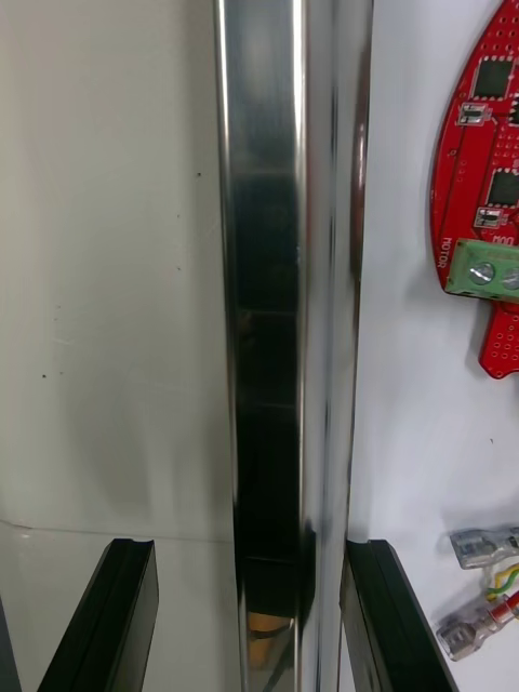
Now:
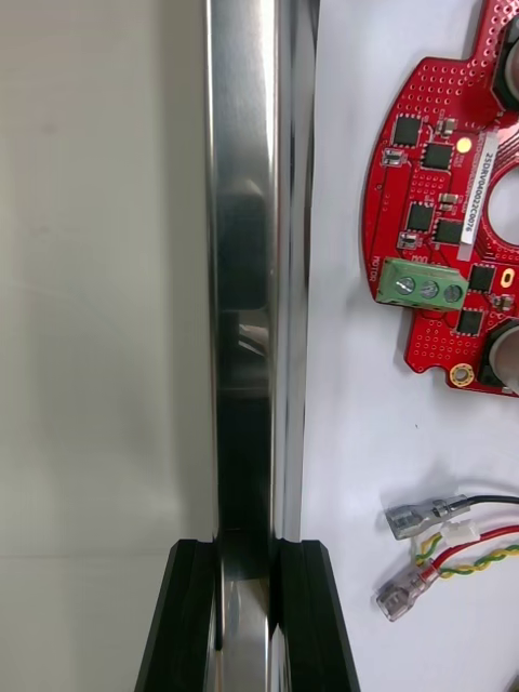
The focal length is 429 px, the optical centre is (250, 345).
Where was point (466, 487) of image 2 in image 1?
out of view
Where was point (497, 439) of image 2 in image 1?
out of view
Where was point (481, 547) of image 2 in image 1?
out of view
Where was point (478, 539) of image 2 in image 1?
out of view
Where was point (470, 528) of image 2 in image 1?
out of view
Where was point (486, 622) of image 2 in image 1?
out of view
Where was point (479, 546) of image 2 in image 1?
out of view
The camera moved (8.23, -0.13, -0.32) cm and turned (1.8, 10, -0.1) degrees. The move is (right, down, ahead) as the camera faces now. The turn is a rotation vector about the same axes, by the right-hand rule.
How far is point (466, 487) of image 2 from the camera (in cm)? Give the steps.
Same point in image 1: out of view, so can't triangulate
Depth ≈ 21.2 cm
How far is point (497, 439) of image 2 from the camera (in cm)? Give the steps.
Same point in image 1: out of view, so can't triangulate
Depth ≈ 20.7 cm
